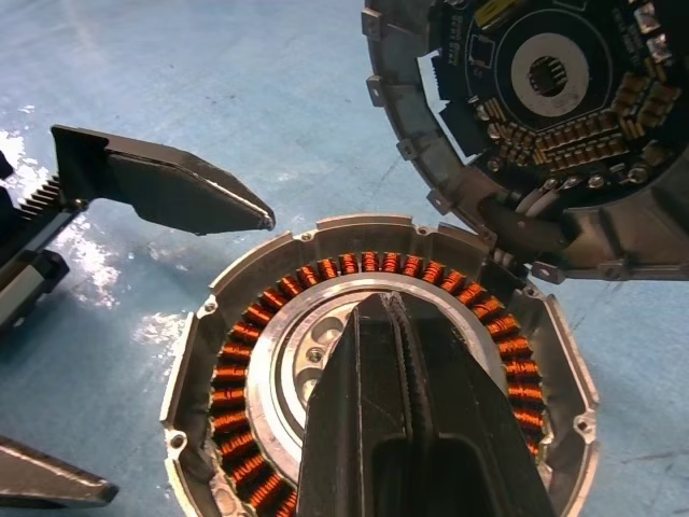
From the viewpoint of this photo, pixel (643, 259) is 3.3 inches away.
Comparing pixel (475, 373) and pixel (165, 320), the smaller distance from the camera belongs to pixel (475, 373).
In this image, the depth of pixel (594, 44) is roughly 2.9 inches.
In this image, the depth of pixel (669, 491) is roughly 4.2 inches.
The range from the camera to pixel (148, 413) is 4.9 inches.
